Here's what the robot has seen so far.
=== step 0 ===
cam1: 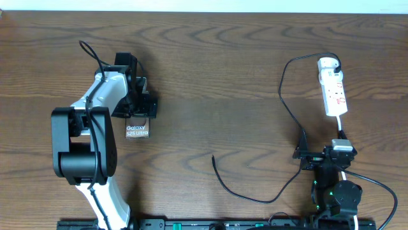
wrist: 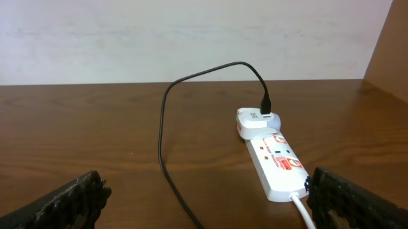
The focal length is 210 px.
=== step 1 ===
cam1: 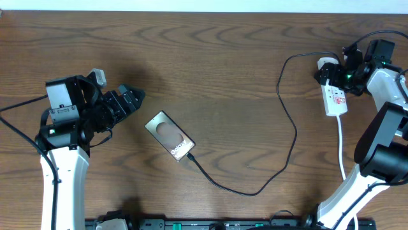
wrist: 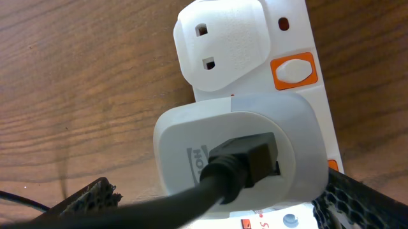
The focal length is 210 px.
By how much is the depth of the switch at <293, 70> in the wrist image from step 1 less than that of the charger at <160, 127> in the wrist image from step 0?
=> 27.2 centimeters
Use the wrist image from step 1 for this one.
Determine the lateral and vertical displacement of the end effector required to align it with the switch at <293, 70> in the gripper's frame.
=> Right: 4.4 centimeters / up: 4.9 centimeters
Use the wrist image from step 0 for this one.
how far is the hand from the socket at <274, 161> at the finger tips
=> 23.1 centimeters
